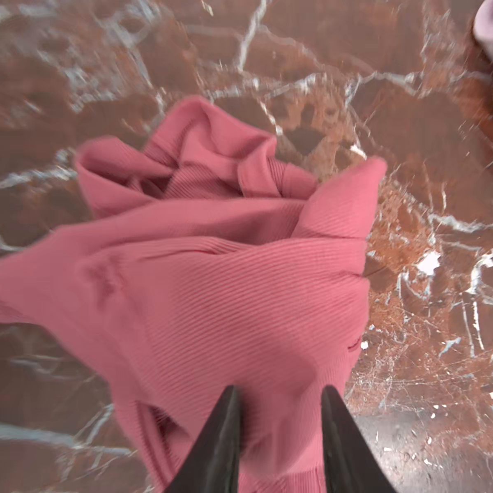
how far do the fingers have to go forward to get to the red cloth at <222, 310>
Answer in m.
0.02m
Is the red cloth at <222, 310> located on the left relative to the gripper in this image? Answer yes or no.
Yes
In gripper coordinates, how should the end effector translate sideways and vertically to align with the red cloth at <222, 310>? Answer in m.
Left by 0.02m; up by 0.02m
